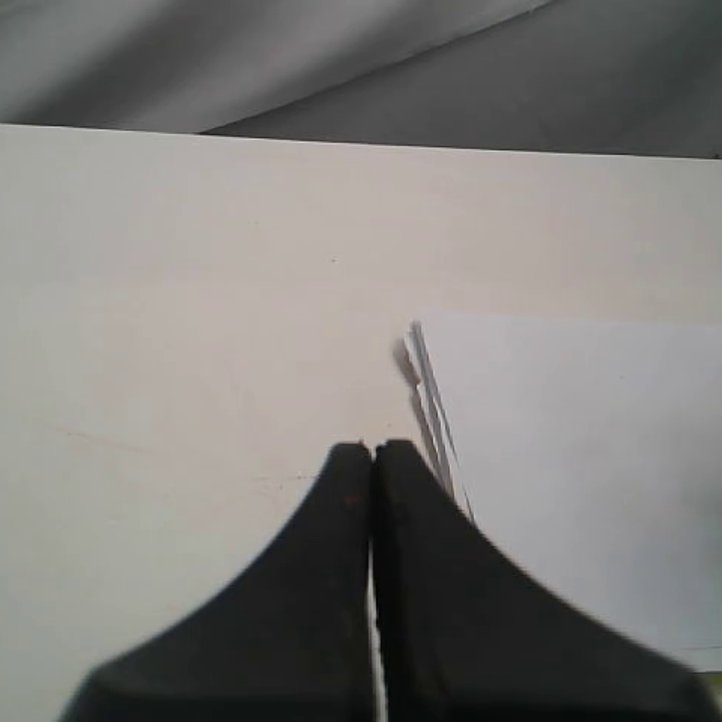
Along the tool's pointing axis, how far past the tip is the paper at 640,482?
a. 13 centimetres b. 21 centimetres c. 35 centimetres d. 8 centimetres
b
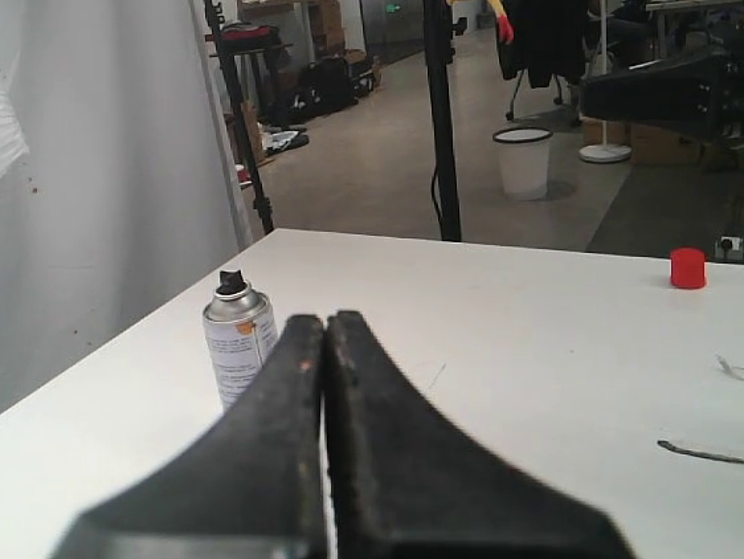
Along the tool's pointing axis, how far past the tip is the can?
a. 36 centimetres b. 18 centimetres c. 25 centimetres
a
